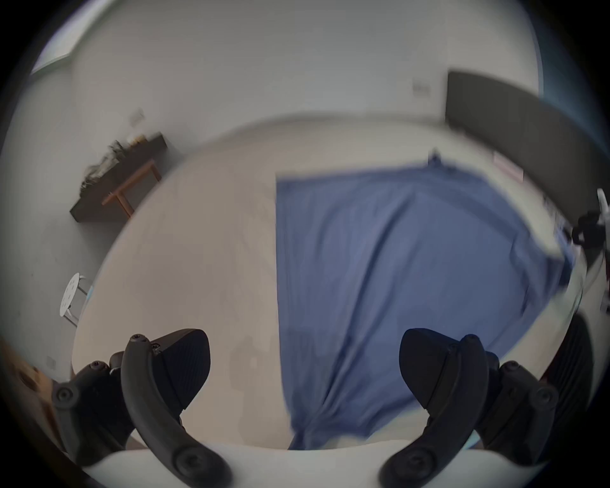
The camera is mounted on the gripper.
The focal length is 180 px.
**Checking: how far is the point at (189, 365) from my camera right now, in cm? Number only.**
5.8

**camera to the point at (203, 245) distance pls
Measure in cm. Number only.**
35.7

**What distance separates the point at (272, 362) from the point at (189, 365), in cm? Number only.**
17.1

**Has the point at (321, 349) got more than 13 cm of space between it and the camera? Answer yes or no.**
yes

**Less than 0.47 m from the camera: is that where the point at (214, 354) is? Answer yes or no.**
yes

